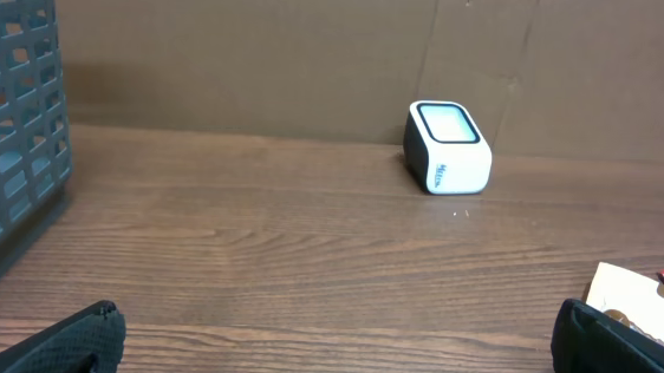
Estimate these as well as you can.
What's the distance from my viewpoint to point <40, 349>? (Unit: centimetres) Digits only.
6.6

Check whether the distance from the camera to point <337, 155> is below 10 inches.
nope

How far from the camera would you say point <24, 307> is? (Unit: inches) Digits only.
11.5

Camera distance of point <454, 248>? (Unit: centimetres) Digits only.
41.0

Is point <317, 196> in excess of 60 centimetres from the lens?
nope

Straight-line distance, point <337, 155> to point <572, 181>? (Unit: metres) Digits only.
0.361

